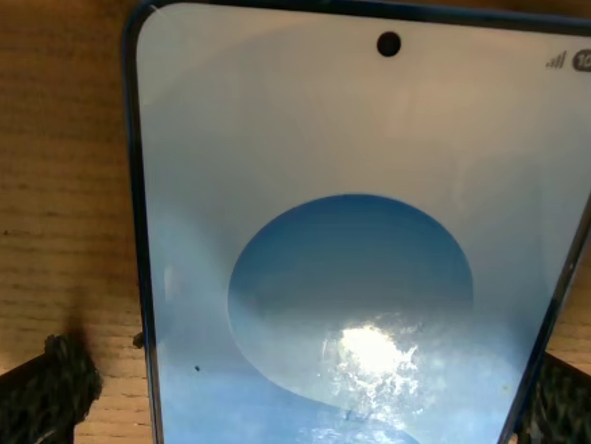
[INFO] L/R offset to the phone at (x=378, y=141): Right 1.4 cm.
